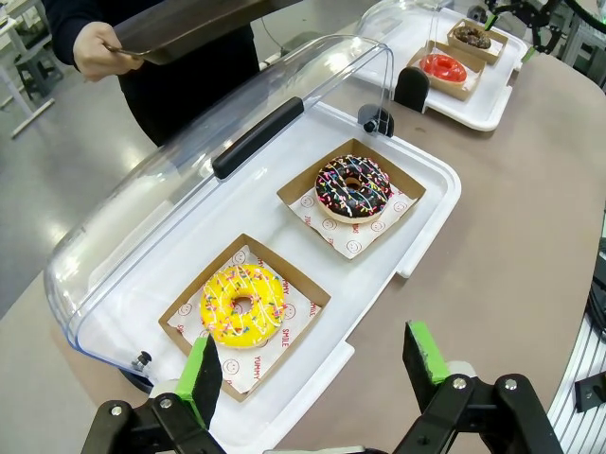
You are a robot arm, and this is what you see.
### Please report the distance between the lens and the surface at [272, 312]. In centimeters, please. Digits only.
34.2

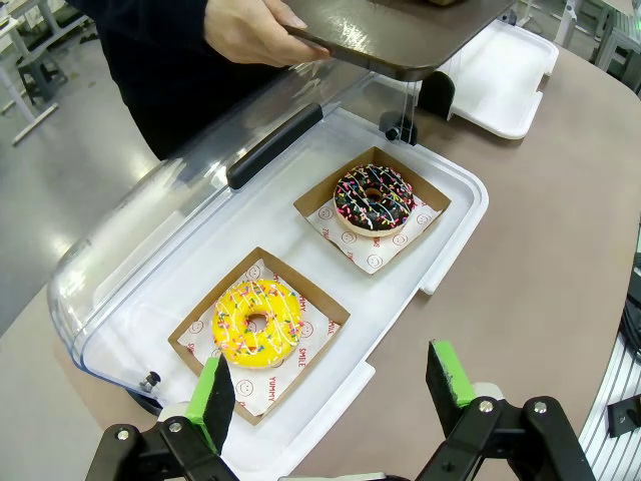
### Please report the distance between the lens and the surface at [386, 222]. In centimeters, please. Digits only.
40.4

